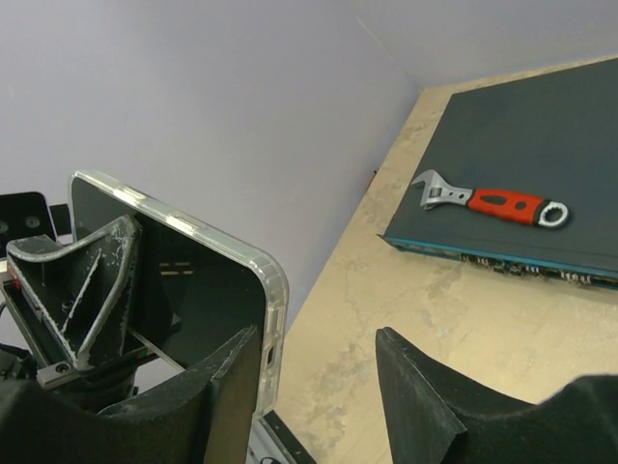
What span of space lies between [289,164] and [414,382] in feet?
2.384

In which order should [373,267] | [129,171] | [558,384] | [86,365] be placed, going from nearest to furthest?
[86,365] → [558,384] → [129,171] → [373,267]

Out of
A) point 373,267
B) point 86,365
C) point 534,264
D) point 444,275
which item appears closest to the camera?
point 86,365

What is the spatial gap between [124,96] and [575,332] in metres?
0.682

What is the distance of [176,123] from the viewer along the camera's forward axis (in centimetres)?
69.0

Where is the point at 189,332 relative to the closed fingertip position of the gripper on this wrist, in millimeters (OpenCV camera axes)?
(-57, 17, 41)

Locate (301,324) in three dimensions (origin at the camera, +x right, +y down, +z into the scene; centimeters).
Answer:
(-1.3, 17.6, 79.9)

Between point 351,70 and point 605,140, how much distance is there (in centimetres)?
49.3

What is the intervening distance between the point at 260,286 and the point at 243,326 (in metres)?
0.023

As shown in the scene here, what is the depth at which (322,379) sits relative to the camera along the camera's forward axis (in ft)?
2.233

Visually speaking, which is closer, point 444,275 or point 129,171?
point 444,275

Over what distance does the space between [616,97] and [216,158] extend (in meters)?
0.581

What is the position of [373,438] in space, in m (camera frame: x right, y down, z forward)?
(0.086, 0.276, 0.552)

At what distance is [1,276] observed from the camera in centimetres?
25.1

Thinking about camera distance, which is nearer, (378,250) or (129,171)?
(129,171)

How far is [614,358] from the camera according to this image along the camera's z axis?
391 millimetres

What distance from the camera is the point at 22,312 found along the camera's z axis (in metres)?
0.242

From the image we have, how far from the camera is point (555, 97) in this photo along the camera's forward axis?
0.550 metres

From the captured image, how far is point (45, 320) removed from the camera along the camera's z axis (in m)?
0.228

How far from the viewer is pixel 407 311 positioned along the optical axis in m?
0.618

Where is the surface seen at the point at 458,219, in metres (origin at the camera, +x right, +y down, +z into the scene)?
(0.206, -0.017, 0.571)

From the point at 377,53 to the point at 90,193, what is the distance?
761 mm

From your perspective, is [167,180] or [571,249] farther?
[167,180]

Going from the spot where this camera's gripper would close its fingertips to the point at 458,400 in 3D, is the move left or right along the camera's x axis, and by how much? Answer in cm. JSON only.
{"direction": "right", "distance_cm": 2.3}

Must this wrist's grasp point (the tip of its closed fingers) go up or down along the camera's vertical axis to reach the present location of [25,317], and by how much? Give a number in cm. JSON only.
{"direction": "down", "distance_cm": 2.0}

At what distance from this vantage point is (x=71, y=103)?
2.032 feet

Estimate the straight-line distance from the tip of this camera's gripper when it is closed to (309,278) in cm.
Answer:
70.7
